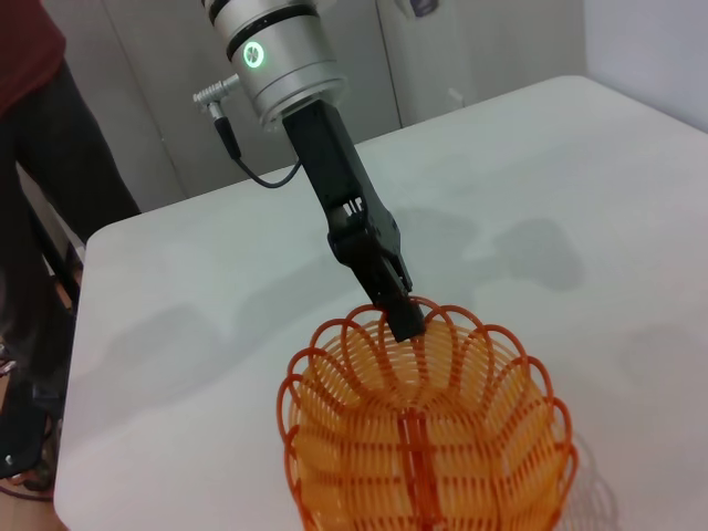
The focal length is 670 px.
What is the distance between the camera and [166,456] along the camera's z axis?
444 mm

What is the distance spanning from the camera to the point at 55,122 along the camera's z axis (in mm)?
1173

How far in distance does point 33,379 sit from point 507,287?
1301mm

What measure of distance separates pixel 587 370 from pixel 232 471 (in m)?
0.23

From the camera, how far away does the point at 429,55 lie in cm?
156.2

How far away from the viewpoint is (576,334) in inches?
18.09

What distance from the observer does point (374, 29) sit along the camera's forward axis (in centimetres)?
180.9

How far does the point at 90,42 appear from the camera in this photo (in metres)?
1.69

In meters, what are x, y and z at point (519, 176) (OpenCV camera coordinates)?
(0.152, -0.088, 0.647)

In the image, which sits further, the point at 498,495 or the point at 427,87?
the point at 427,87

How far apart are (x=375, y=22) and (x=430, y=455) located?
5.283ft

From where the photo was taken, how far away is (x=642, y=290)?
48.3cm

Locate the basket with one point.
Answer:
[425,436]

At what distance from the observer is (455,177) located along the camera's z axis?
2.200 feet

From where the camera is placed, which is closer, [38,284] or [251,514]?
[251,514]

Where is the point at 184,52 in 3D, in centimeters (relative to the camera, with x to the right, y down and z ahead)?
(-45.4, -55.1, 173.0)

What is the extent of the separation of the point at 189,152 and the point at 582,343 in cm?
160.5
